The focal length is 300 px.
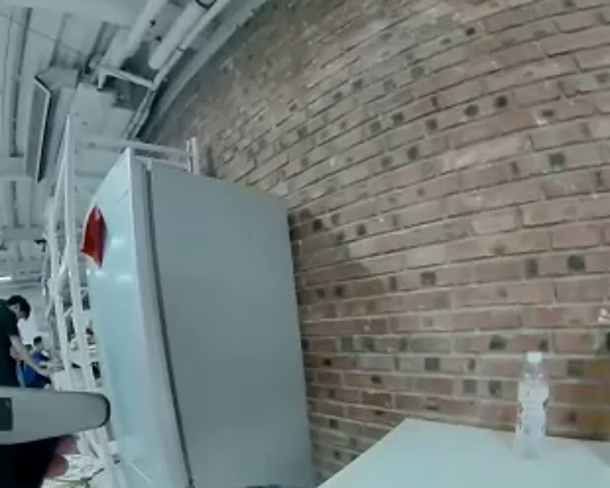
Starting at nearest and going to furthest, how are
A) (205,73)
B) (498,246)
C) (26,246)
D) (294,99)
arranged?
1. (498,246)
2. (294,99)
3. (205,73)
4. (26,246)

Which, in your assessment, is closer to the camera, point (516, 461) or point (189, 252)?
point (516, 461)

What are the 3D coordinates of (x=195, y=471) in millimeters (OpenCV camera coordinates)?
(-260, 536, 544)

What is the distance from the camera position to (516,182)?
2.211ft

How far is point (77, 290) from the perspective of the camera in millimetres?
889

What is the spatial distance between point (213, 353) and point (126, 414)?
1.093 ft

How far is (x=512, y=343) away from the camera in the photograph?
630 millimetres

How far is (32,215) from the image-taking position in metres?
2.84

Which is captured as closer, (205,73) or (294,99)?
(294,99)

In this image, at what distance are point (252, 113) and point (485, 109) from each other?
0.90 m

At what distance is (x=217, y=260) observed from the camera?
0.77 metres

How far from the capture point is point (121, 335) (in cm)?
65.2

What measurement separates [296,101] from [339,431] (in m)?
1.21

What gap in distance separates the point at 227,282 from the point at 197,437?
0.41 metres

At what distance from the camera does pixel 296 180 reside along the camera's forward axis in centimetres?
111.7

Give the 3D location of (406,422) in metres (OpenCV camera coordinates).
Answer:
(0.304, 0.484, 0.728)

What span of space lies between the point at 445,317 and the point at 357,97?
0.72 metres

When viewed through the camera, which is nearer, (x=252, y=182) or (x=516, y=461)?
(x=516, y=461)

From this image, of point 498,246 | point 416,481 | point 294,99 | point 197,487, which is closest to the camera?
point 416,481

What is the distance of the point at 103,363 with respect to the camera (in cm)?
78.5

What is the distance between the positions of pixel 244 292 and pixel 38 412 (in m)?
0.71

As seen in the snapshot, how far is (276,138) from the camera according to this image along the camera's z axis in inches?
47.00

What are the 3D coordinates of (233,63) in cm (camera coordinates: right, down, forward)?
(-32.2, -89.5, 142.3)
